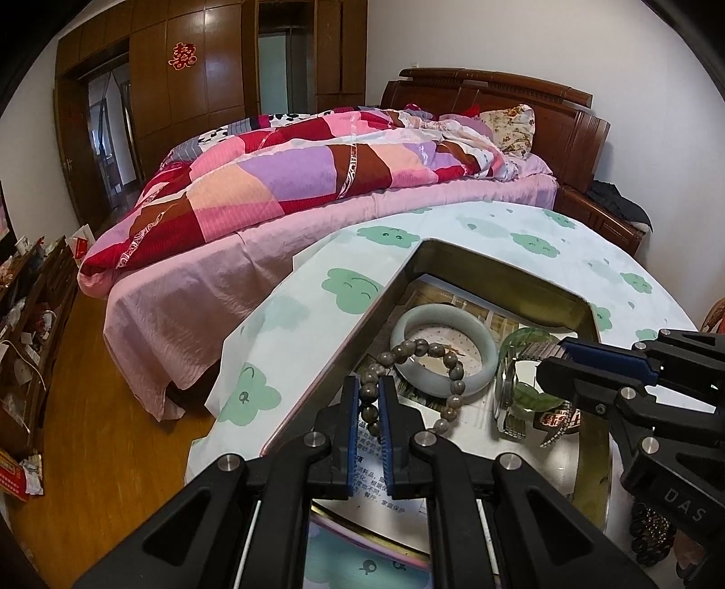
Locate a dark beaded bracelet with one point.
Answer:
(650, 534)

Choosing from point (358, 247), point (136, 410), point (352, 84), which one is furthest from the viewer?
point (352, 84)

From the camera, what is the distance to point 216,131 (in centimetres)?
129.7

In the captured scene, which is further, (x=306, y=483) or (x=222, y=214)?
(x=222, y=214)

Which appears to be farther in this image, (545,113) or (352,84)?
(352,84)

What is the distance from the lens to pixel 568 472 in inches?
4.47

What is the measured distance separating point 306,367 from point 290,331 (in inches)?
1.29

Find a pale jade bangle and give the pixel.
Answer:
(480, 380)

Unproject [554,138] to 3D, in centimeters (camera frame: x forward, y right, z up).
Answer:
(105.2, 105.3, 96.5)

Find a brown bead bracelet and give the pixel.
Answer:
[453,362]

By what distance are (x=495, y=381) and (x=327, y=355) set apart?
0.362ft

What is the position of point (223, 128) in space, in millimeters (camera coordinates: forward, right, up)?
(1328, -908, 1176)

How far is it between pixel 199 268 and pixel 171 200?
0.262m

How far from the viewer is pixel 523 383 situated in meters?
0.149

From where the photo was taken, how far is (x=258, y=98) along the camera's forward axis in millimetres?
1922

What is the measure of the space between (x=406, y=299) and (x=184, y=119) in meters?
3.100

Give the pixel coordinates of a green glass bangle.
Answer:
(521, 337)

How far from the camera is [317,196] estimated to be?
2.201 feet

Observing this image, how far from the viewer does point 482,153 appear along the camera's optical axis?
0.953m

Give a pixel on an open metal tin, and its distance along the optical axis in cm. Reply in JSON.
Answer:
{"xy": [457, 253], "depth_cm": 20.5}

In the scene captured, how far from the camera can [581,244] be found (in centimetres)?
30.5

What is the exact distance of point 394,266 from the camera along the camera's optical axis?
24.3 cm

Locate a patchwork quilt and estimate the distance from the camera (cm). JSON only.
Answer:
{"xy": [294, 176], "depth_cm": 63.5}
